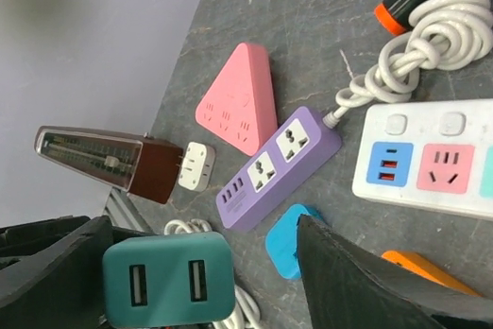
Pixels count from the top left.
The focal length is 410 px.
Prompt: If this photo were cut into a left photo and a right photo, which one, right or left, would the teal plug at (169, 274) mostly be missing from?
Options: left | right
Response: right

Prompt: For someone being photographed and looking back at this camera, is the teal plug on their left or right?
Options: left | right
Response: right

